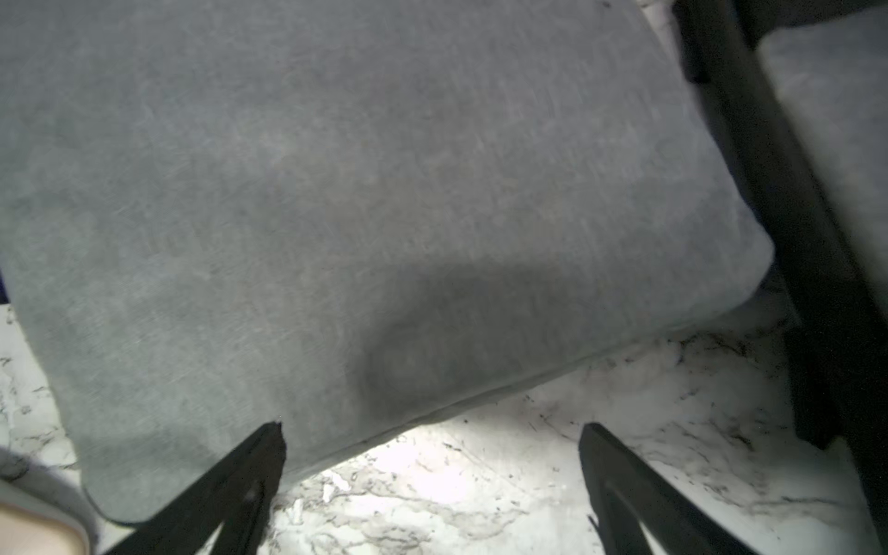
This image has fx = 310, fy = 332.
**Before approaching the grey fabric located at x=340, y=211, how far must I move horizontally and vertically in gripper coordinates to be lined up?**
left by 4.2 cm, up by 5.1 cm

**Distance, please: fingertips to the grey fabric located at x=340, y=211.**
about 9.4 cm

